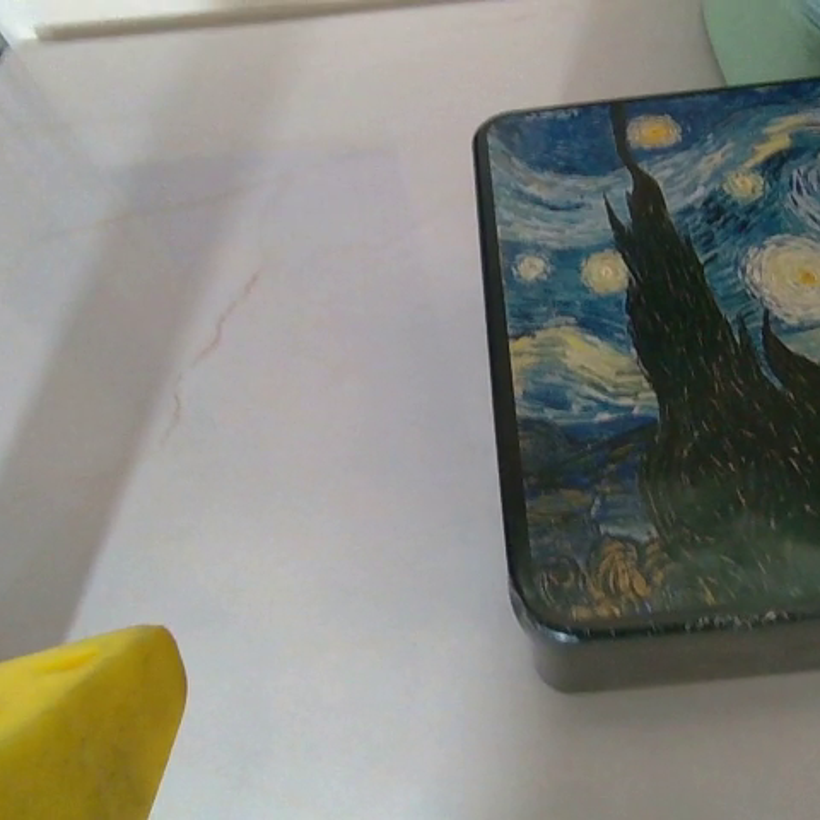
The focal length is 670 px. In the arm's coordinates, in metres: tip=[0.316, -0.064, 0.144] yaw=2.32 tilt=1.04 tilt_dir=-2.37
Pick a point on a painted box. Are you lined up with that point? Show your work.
Painted box: at (769, 298)
Spot straight below the gripper: (539, 762)
Offset right in the image ≈ 0.067 m
Offset up in the image ≈ 0.101 m
Image right, in the arm's axes = (cos(yaw), sin(yaw)) = (cos(2.32), sin(2.32)) = (-0.681, 0.732)
Image up, in the arm's axes = (-sin(yaw), cos(yaw)) = (-0.732, -0.681)
Move = offset right × image right + offset up × image up = 0.067 × (-0.681, 0.732) + 0.101 × (-0.732, -0.681) = (-0.120, -0.020) m
New position = tip + move = (0.316, -0.064) + (-0.120, -0.020) = (0.196, -0.084) m
Length of the move = √((-0.120)² + (-0.020)²) = 0.122 m
Lined up (within 0.02 m)? 0.122 ≥ 0.02, so no
